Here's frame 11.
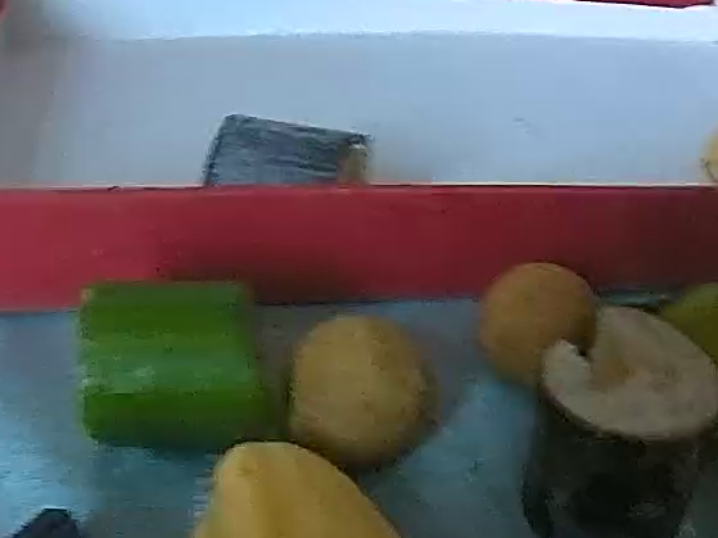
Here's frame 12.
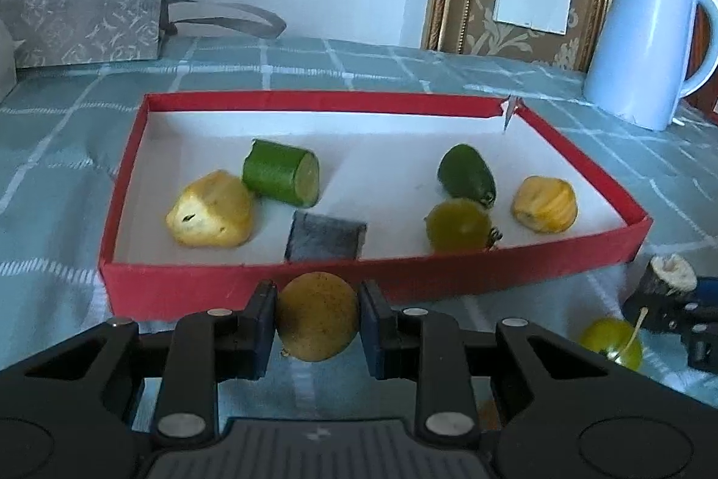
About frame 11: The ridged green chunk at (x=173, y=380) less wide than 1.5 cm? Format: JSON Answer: {"result": false}
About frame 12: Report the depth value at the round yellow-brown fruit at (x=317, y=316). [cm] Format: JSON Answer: {"result_cm": 13.2}
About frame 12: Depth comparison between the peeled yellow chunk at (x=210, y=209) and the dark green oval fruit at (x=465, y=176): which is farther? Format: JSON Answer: {"result": "dark green oval fruit"}
